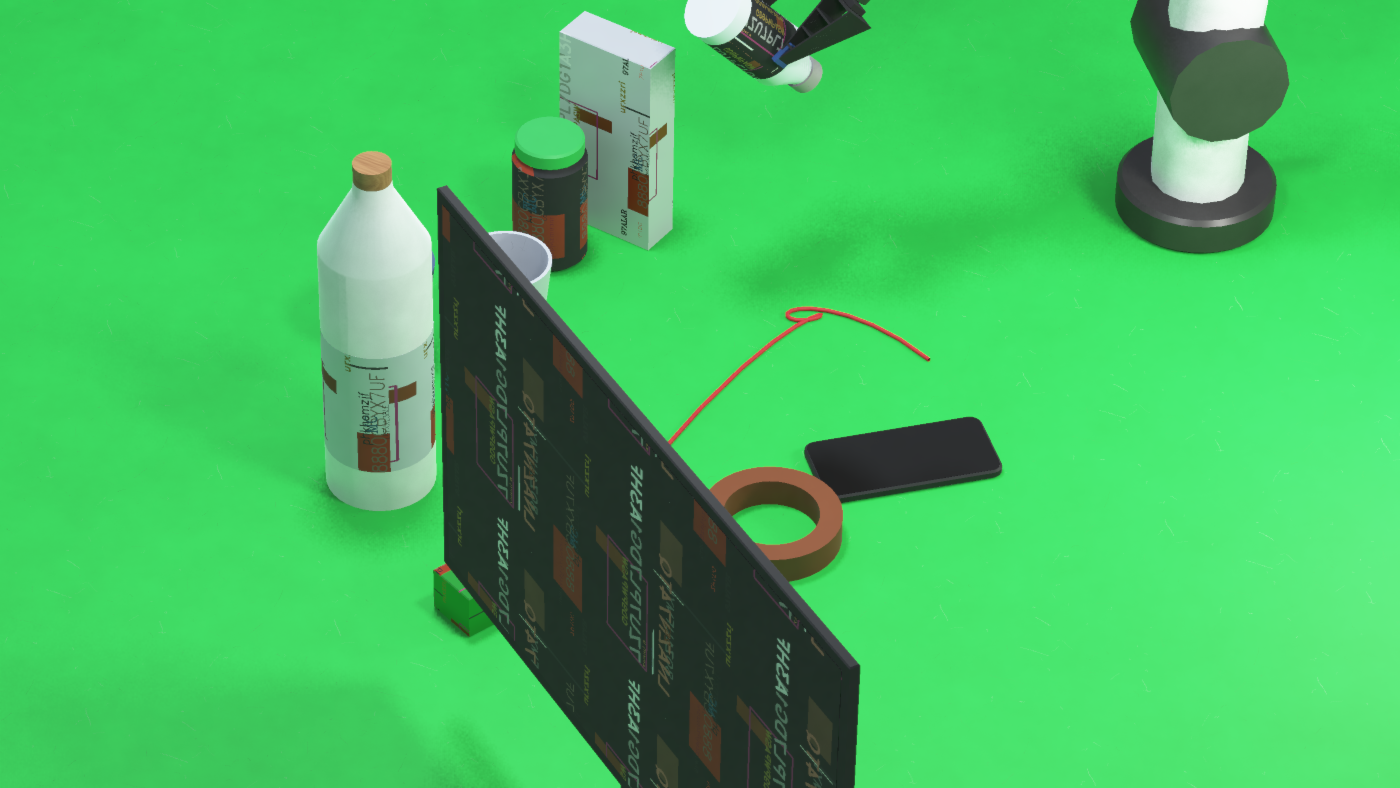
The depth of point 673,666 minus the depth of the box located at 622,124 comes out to -0.78 m.
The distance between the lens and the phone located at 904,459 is 4.10 m.
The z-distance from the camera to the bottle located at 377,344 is 3.95 m.
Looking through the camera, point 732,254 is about 4.32 m away.
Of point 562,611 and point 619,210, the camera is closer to point 562,611.
